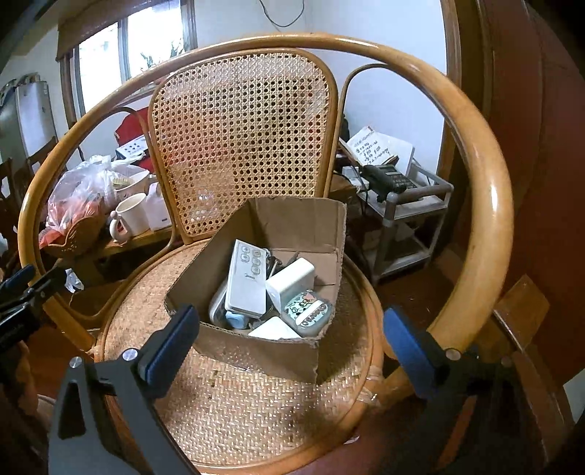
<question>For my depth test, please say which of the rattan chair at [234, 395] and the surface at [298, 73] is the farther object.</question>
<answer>the surface at [298, 73]</answer>
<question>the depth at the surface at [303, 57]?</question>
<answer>311 millimetres</answer>
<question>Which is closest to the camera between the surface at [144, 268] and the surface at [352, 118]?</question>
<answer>the surface at [144, 268]</answer>
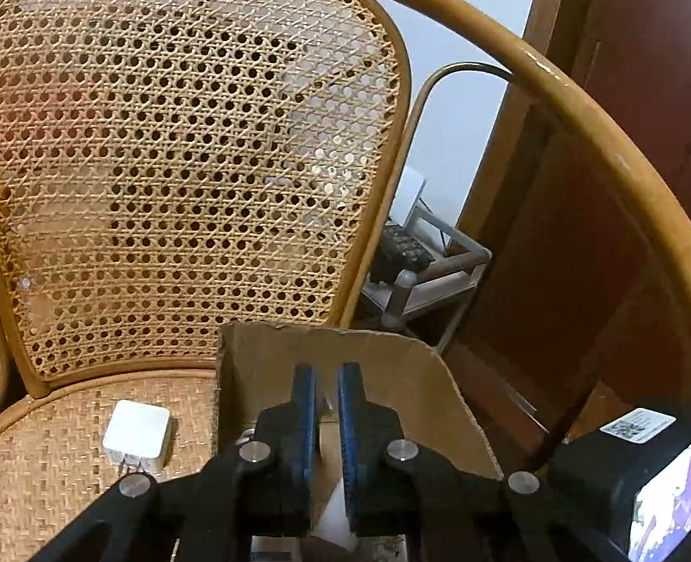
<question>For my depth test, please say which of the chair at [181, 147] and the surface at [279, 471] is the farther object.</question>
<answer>the chair at [181, 147]</answer>
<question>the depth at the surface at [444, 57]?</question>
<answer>893 millimetres</answer>
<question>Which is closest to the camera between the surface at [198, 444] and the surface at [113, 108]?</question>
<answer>the surface at [113, 108]</answer>
